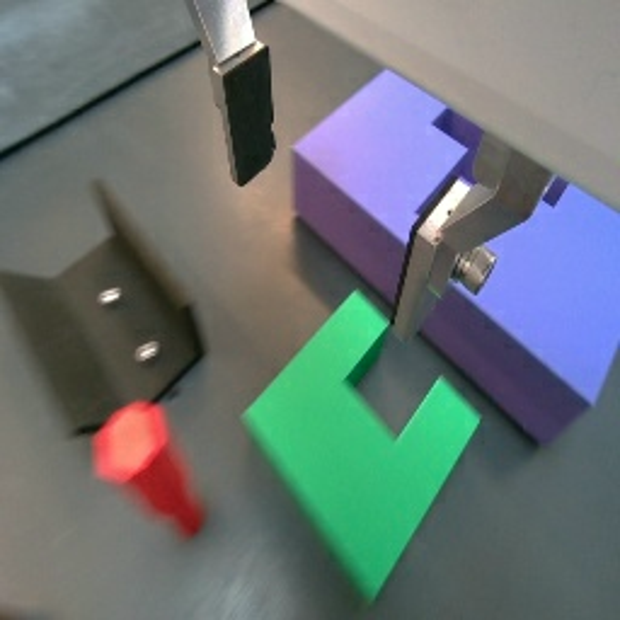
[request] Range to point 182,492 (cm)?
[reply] 17.6
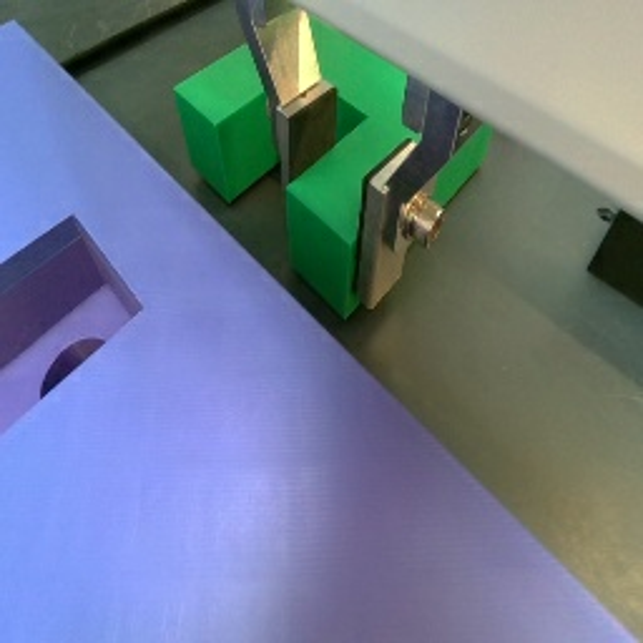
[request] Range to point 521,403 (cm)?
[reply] 13.1
